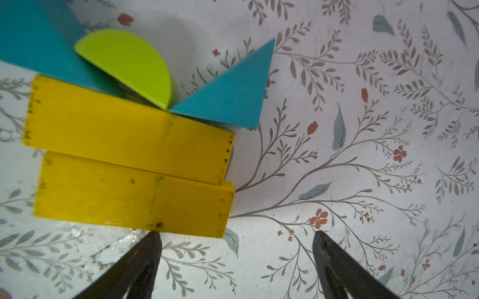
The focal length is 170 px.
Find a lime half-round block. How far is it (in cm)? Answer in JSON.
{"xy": [113, 49], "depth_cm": 6.3}
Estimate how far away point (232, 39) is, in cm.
10.1
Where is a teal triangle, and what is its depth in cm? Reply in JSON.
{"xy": [228, 101], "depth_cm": 7.6}
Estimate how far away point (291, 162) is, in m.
0.121
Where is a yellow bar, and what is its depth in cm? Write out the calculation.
Position in the image: (82, 122)
Endpoints: (118, 164), (135, 103)
Size in pixels = √((135 - 118)² + (164 - 103)²) = 63 px
Physical size ≈ 2.9 cm
Depth = focal length · physical size / size in pixels = 170 · 2.9 / 63 = 7.8 cm
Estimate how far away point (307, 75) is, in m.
0.115
